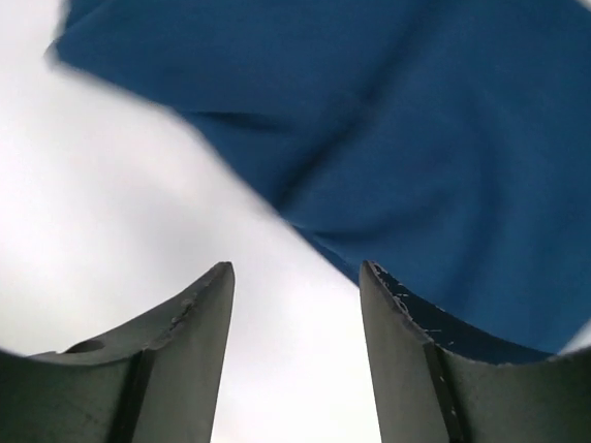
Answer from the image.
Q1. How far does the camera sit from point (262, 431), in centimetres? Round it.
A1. 28 centimetres

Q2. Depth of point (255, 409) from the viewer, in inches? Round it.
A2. 11 inches

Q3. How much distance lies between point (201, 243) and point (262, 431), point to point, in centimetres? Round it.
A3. 14 centimetres

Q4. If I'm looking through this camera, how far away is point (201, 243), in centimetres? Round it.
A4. 28 centimetres

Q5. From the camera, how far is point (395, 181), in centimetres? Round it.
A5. 26 centimetres

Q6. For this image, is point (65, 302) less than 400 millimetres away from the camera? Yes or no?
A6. yes

